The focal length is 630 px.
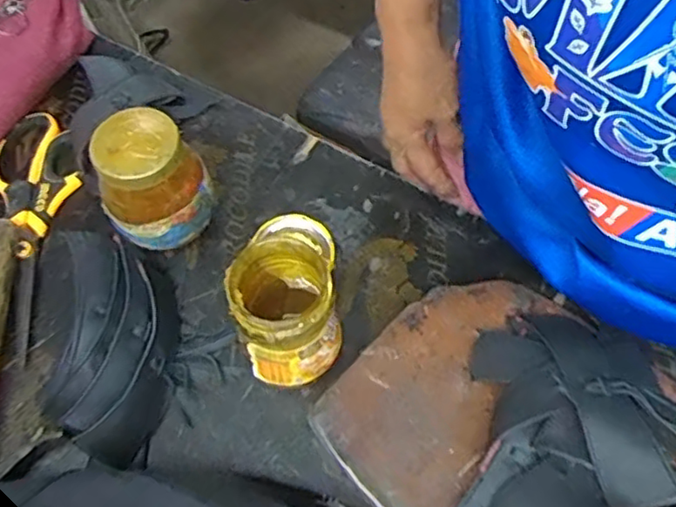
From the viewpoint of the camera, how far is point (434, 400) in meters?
0.385

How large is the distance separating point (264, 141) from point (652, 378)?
319 millimetres

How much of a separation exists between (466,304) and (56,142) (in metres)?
0.335

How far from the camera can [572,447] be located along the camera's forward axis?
33.0 cm

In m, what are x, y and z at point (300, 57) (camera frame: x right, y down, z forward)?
(-0.092, -0.485, 1.569)

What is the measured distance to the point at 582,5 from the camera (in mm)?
176

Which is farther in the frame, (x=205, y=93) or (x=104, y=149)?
(x=205, y=93)

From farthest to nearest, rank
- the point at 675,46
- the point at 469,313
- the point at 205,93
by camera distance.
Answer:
the point at 205,93 > the point at 469,313 > the point at 675,46

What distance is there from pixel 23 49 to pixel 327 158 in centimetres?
25.0

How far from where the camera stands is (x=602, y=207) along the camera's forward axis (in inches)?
9.52

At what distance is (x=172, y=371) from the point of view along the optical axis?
40.9 centimetres

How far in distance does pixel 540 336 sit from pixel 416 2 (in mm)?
236

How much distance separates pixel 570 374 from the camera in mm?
353

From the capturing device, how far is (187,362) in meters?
0.413

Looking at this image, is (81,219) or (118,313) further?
(81,219)

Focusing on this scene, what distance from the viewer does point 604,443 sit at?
320 mm

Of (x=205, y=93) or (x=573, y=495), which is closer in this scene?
(x=573, y=495)

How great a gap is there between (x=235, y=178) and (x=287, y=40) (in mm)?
1197

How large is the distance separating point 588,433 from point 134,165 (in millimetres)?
296

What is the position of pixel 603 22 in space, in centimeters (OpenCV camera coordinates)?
(7.3, -6.4, 17.4)

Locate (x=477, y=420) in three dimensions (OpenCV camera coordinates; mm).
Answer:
(83, 99, 377)

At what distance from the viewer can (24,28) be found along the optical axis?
490mm

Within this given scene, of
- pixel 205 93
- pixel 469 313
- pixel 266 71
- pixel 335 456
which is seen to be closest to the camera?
pixel 335 456
